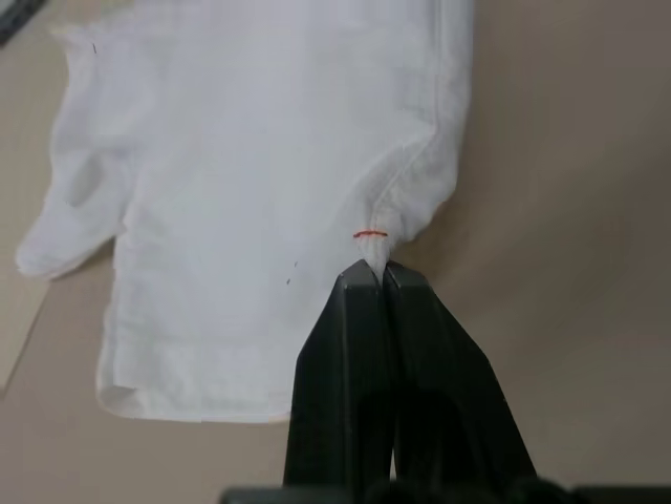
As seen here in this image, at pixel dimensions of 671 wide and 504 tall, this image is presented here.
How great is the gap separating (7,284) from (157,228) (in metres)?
0.19

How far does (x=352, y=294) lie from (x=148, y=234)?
22.2cm

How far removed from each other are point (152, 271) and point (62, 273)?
0.11m

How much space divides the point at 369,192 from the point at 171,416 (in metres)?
0.18

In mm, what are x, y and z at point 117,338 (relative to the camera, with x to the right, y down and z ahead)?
(-128, 50, 239)

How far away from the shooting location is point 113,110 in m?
0.32

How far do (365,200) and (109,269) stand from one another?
24.4 cm

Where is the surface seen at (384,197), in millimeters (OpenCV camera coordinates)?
(12, -14, 101)

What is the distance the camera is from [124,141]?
0.30 meters

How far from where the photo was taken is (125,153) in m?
0.29

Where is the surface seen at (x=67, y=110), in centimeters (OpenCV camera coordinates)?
(-22.8, -12.1, 34.3)

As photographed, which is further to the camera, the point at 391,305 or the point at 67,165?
the point at 67,165

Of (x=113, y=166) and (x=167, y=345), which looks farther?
(x=113, y=166)

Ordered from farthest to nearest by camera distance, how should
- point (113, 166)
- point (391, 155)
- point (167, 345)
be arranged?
point (113, 166) → point (167, 345) → point (391, 155)

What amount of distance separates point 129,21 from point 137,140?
0.14 meters

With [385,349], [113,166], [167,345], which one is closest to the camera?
[385,349]

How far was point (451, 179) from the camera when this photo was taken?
11.3cm

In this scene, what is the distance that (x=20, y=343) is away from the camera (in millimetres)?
310

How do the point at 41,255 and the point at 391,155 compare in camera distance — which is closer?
the point at 391,155

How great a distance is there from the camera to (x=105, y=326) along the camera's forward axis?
0.25m

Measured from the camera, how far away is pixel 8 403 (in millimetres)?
294

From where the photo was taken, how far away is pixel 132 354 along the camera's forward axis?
0.23 meters

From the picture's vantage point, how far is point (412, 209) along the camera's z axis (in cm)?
10.4
